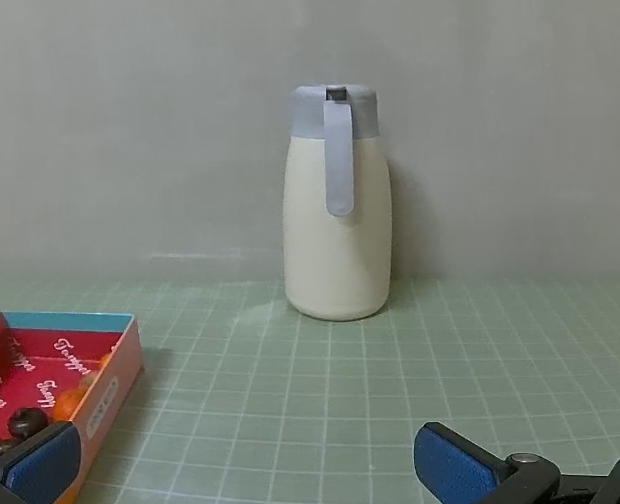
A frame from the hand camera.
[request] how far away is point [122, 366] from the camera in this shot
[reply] 0.435 meters or so.
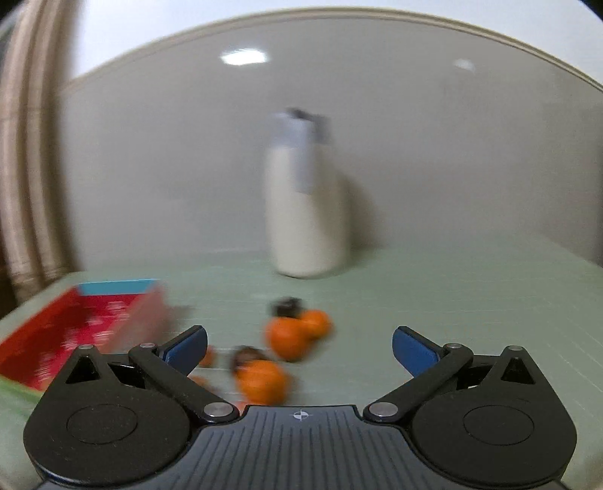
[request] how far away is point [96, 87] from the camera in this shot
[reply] 0.480 meters or so.
